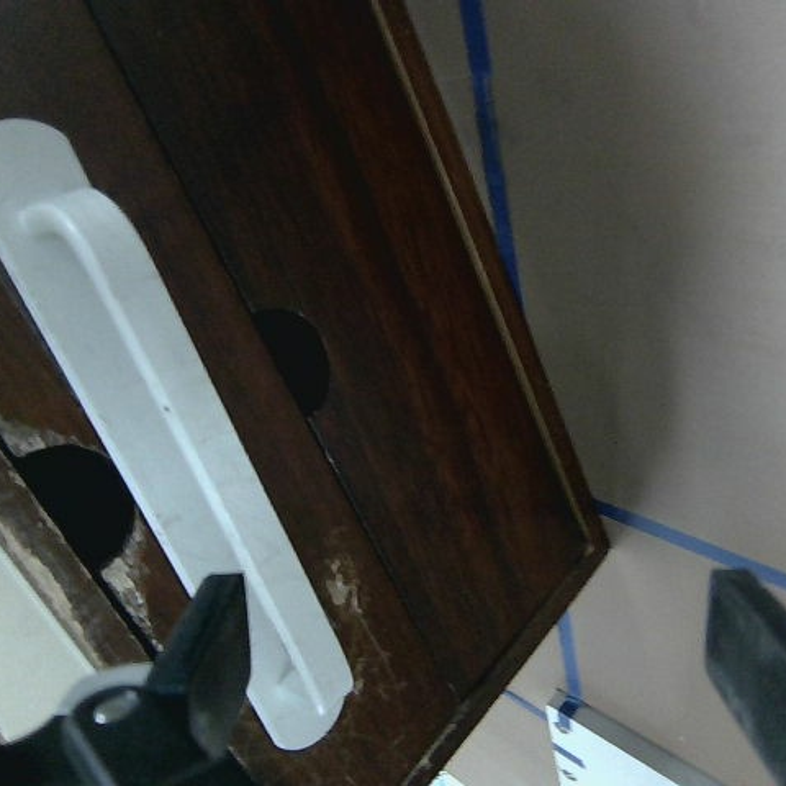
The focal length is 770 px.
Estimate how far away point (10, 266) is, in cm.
18.8
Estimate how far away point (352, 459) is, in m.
0.27
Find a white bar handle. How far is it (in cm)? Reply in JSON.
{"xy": [146, 410], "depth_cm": 19.5}
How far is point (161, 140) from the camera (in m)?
0.22
